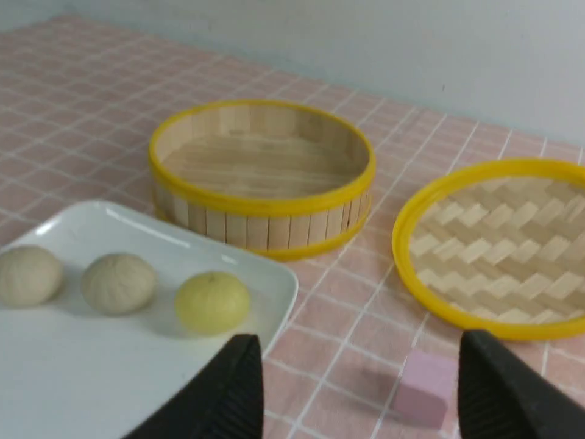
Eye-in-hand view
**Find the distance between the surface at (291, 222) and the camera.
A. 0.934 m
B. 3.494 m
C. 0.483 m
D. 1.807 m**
C.

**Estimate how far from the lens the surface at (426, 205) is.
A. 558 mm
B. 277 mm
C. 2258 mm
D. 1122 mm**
A.

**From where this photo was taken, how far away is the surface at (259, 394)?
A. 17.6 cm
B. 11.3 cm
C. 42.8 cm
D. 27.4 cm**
B.

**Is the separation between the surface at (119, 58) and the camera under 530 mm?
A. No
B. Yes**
A.

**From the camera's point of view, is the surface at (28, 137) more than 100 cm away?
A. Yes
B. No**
B.

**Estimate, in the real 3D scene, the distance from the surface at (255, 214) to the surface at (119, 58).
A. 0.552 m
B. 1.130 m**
A.

